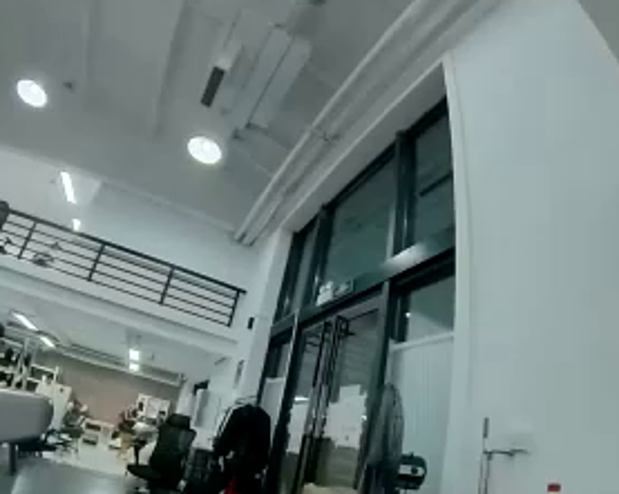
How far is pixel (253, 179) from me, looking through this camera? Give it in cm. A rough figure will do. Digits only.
558
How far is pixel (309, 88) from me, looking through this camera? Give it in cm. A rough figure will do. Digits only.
420
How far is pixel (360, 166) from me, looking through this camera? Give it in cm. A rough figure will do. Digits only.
433
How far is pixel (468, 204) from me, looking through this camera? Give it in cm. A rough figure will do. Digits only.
196
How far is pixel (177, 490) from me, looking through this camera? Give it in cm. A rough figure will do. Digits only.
295
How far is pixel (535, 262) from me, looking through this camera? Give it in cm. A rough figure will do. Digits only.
140
